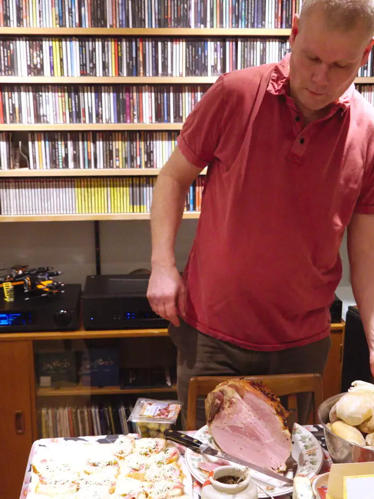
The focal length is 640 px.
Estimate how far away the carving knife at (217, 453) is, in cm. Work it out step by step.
Edge pixels: (163, 431), (288, 484)
Physical size parallel to the image plane ≈ 26.2 cm
Size in the image = √((288 - 163)² + (484 - 431)²) = 136 px
Distance from the camera = focal length · physical size / size in the image = 640 · 26.2 / 136 = 123.3 cm
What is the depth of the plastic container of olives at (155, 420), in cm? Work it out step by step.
Edge pixels: (128, 417), (177, 417)
Physical size parallel to the image plane ≈ 10.2 cm
Size in the image = 177 - 128 = 49 px
Distance from the camera = focal length · physical size / size in the image = 640 · 10.2 / 49 = 133.2 cm
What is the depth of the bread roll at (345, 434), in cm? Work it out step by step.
Edge pixels: (329, 424), (365, 442)
Physical size parallel to the image plane ≈ 6.9 cm
Size in the image = √((365 - 329)² + (442 - 424)²) = 40 px
Distance from the camera = focal length · physical size / size in the image = 640 · 6.9 / 40 = 110.4 cm
